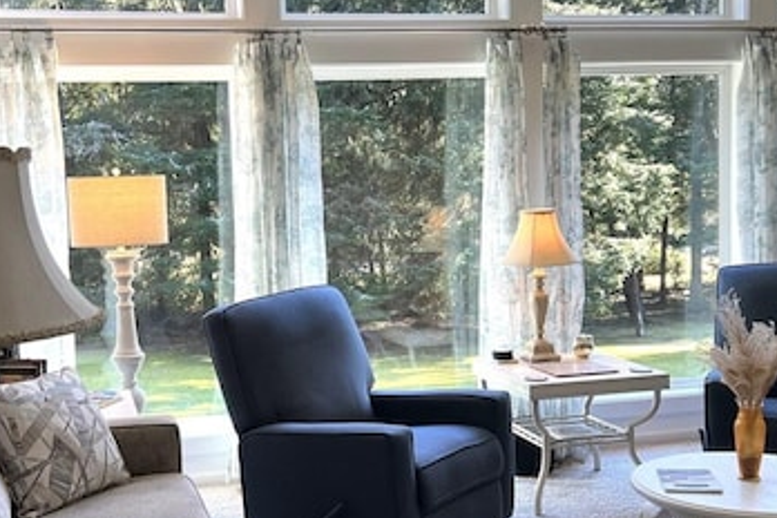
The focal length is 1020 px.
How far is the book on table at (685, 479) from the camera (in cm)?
297.7
